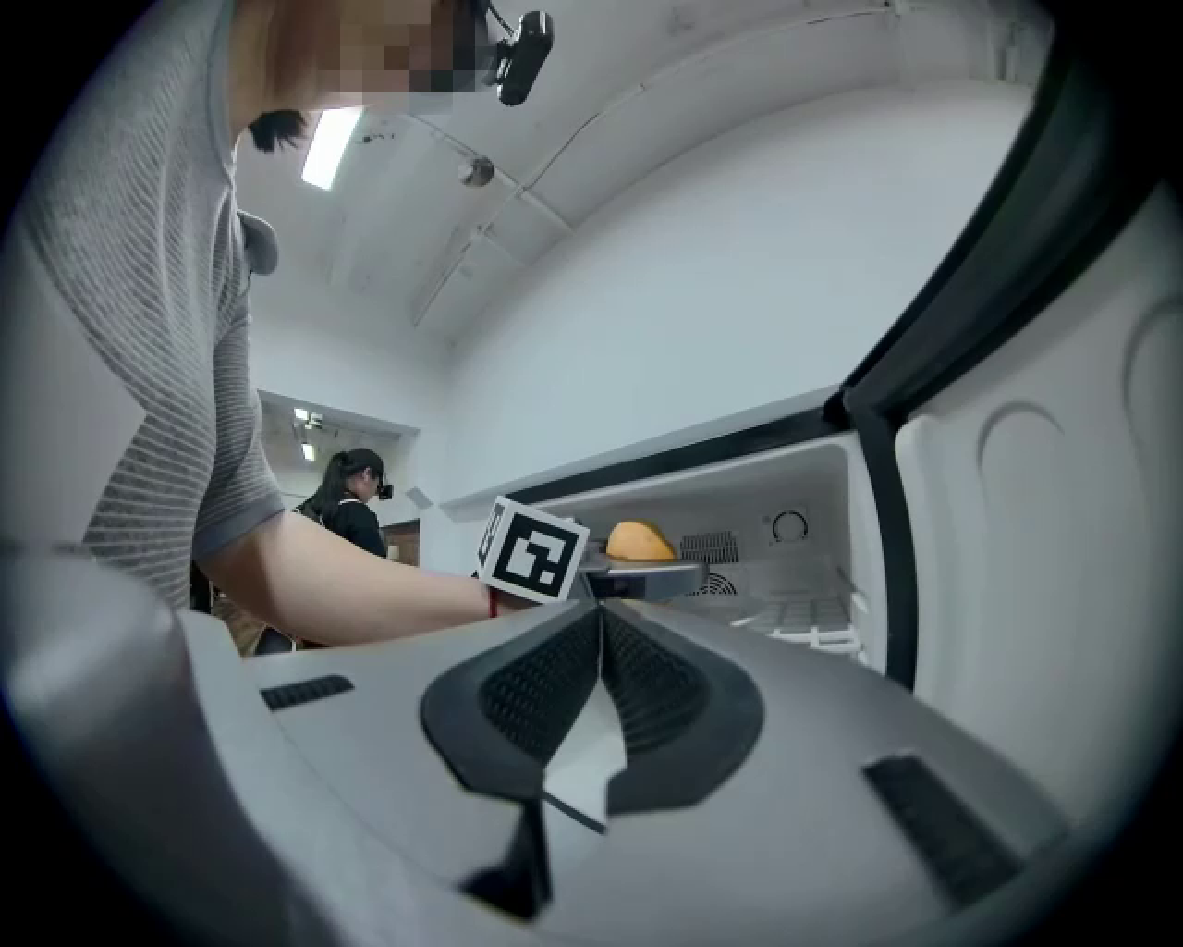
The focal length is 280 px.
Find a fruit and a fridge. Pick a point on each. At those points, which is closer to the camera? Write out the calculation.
Fruit: at (640, 542), depth ~ 26.1 cm
Fridge: at (793, 539), depth ~ 32.3 cm
Compare the depths: 26.1 < 32.3
Closer: fruit
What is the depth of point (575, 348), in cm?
130.3
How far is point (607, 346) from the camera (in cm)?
117.3
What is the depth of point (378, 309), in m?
2.009
